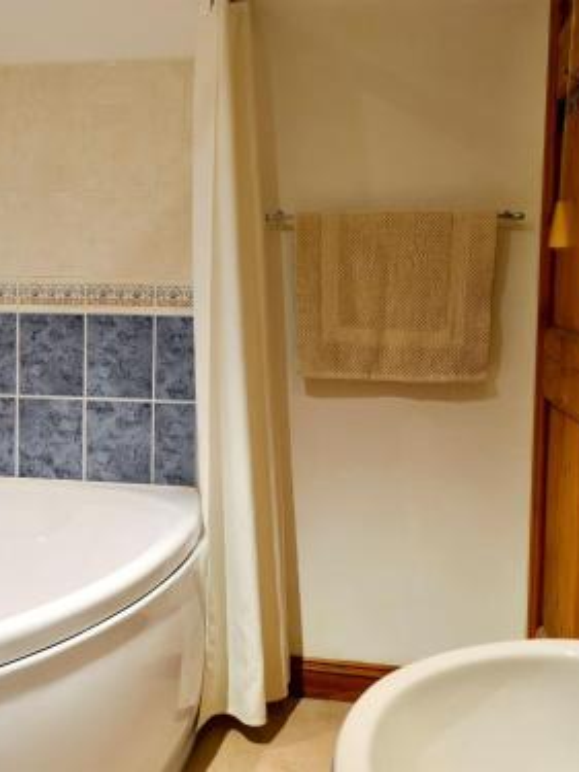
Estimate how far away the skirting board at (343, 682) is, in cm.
270.5
